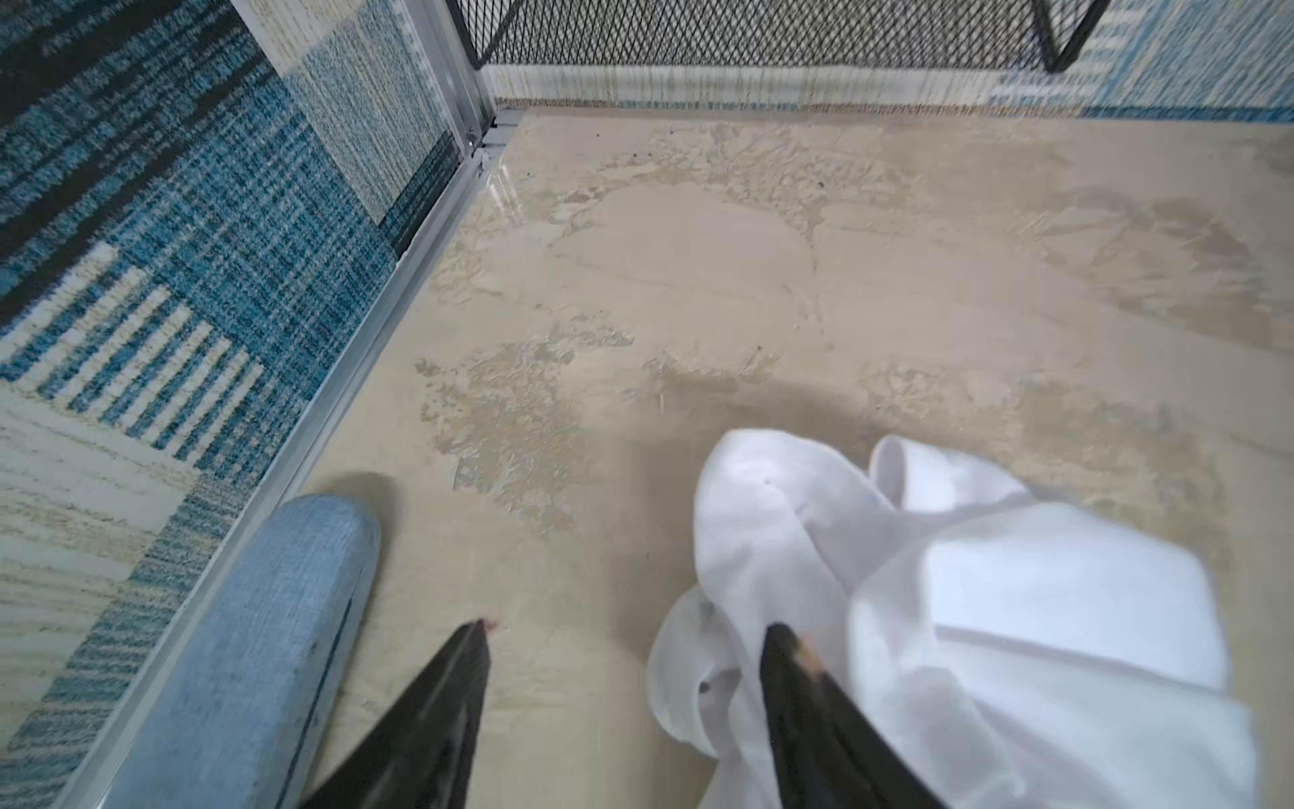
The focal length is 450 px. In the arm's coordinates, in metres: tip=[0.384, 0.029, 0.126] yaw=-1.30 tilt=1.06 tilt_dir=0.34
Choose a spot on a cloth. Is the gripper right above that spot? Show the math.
Cloth: pixel (1015, 594)
Going straight down, the gripper lands at: (653, 686)
Offset right in the picture ≈ 0.097 m
Offset up in the picture ≈ 0.014 m
Picture right, in the arm's axes = (cos(yaw), sin(yaw)) = (cos(-1.30), sin(-1.30)) = (0.267, -0.964)
Picture up, in the arm's axes = (-sin(yaw), cos(yaw)) = (0.964, 0.267)
Move = offset right · picture right + offset up · picture up = 0.097 · (0.267, -0.964) + 0.014 · (0.964, 0.267) = (0.039, -0.090) m
Target = tip + move = (0.384, 0.029) + (0.039, -0.090) = (0.423, -0.061) m
Distance to move = √(0.039² + (-0.090)²) = 0.098 m
Lined up (within 0.02 m)? 0.098 ≥ 0.02, so no
